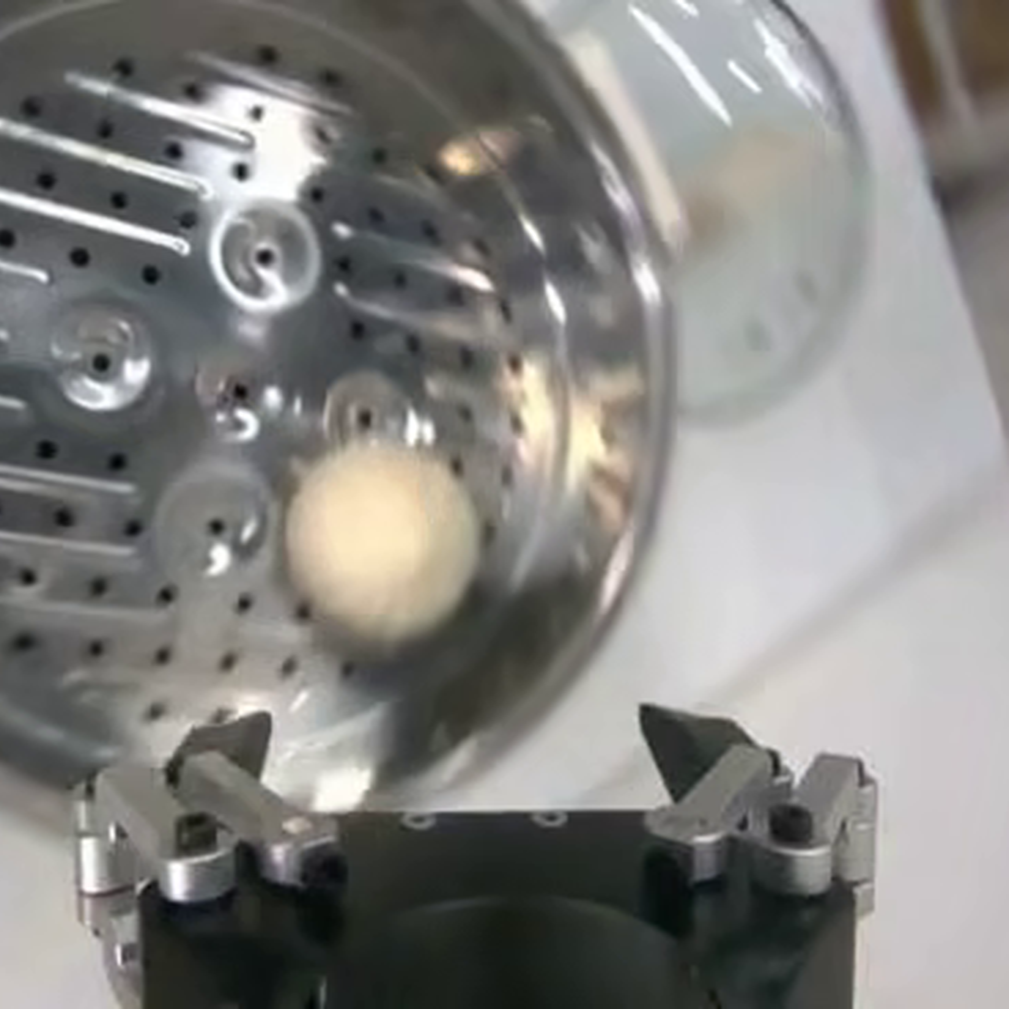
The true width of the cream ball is 7.2 cm.
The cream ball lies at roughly 31.9 cm from the camera.
